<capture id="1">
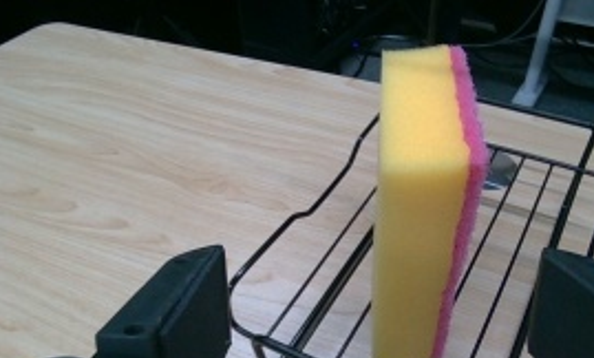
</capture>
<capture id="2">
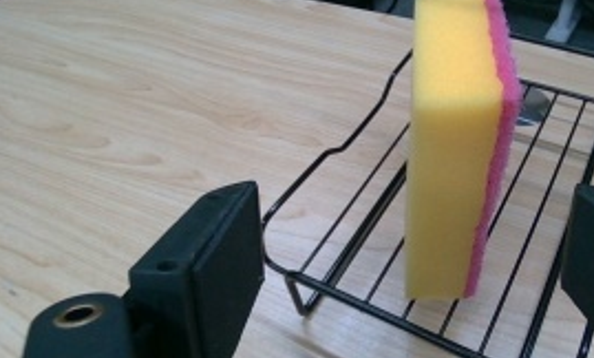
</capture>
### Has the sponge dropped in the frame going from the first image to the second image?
no

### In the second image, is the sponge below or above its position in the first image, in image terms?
above

